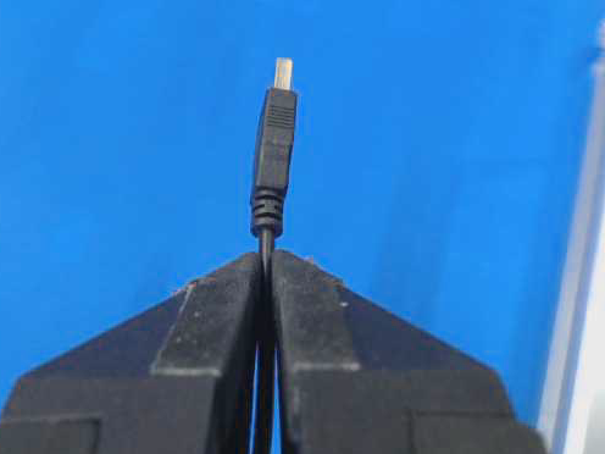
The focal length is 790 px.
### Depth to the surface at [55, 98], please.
0.259m from the camera.

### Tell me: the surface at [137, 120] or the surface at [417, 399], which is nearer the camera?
The surface at [417, 399].

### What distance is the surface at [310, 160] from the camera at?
Maybe 0.259m.

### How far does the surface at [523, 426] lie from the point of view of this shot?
Approximately 0.081m.

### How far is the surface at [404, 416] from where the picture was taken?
I'd say 0.083m.

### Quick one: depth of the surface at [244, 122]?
It's about 0.263m away.

